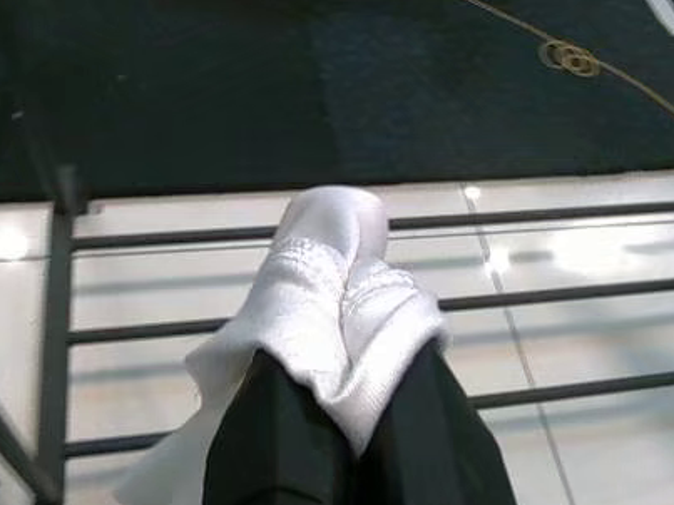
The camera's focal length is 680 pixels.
The camera is separated from the point at (236, 405) by 3.0 in.
The camera sees the white garment at (331, 276) at a depth of 3.5 in.
Measured point to point, the point at (387, 343) and the white garment at (331, 276) are 0.7 in apart.
From the look of it, the point at (337, 457) is 2.7 in from the camera.
Seen from the camera, the point at (387, 343) lies at a depth of 3.0 in.
The point at (29, 398) lies at roughly 28.1 in from the camera.
The point at (622, 25) has a depth from the camera of 47.2 in.
The camera depth at the point at (139, 216) is 33.5 in.
